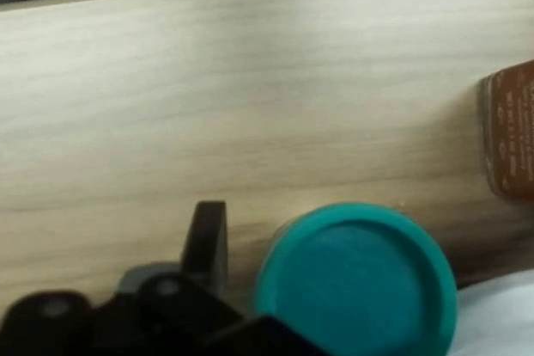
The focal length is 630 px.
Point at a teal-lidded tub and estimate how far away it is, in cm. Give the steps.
Location: (361, 285)
Edges: (279, 235), (454, 334)
Size in pixels = √((454 - 279)² + (334 - 235)²) = 201 px
Real size ≈ 5.0 cm
Distance = focal length × real size / size in pixels = 630 × 5.0 / 201 = 15.7 cm
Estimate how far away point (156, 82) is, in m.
0.205
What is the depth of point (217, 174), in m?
0.205
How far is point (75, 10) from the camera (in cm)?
20.3
